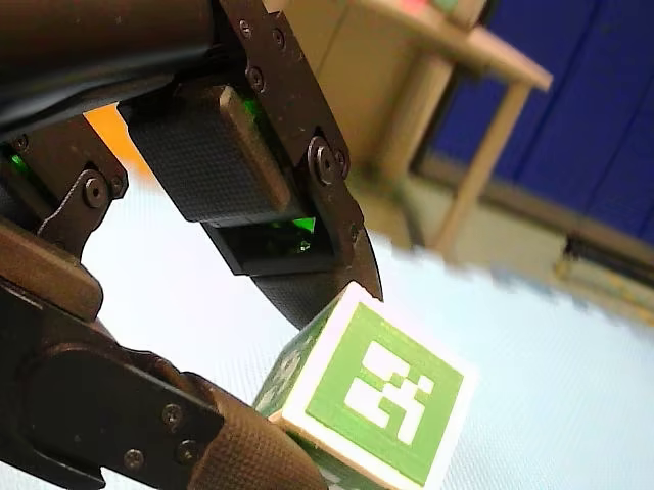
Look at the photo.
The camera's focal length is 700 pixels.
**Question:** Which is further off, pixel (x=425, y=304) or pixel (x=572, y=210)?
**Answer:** Pixel (x=572, y=210)

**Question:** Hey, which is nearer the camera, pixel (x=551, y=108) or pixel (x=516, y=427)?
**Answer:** Pixel (x=516, y=427)

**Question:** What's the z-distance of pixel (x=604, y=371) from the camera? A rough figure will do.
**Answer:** 569 millimetres

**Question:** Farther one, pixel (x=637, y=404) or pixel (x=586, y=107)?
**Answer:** Pixel (x=586, y=107)

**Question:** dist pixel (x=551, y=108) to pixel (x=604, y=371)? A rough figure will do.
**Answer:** 1930 millimetres

